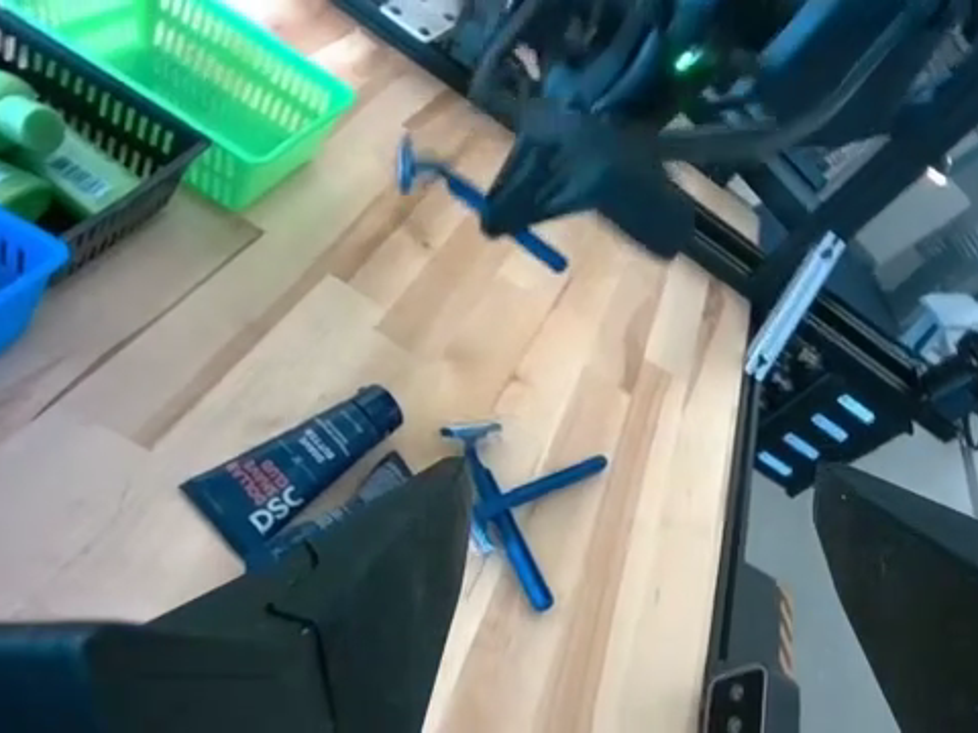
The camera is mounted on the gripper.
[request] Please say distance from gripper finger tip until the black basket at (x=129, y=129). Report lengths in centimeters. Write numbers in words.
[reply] thirty-eight centimetres
